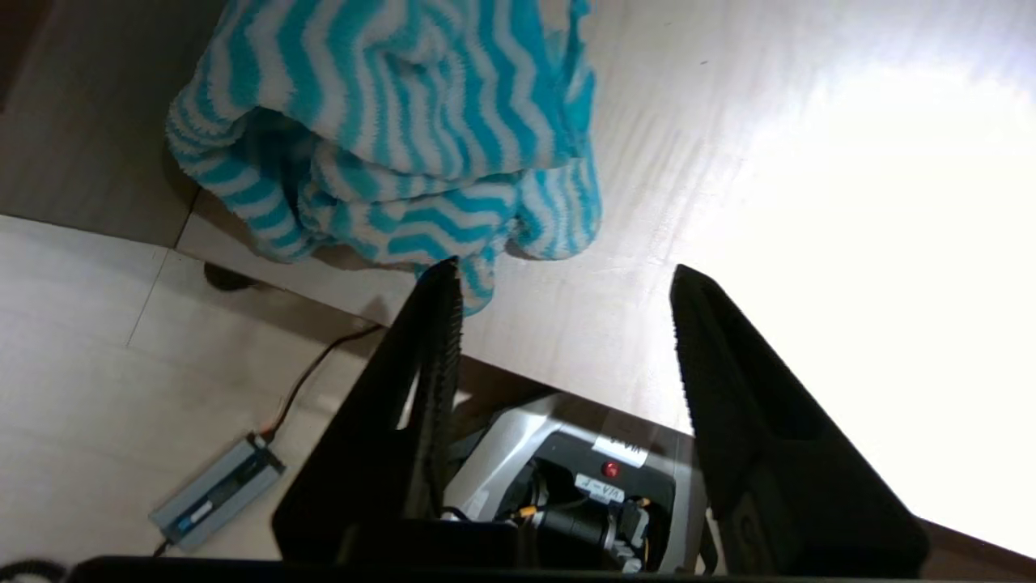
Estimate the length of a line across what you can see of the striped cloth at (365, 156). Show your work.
Physical span: about 22.0 cm
Edge pixels: (175, 156), (592, 156)
Span in pixels = 592 - 175 = 417 px
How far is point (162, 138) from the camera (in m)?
0.236
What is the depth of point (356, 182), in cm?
20.8
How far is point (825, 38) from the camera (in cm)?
39.8
